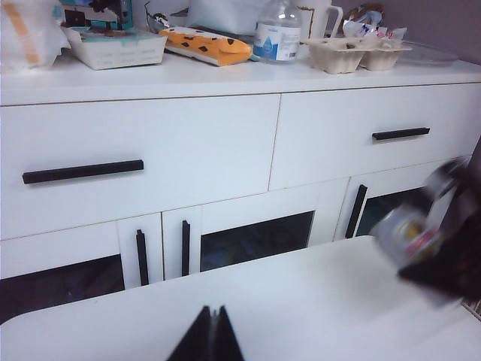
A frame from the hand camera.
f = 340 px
The side of the gripper that the handle at pixel 109,168 is on is the left.
Along where the gripper points, the separation between its tips and the handle at pixel 109,168 is 0.362 metres.
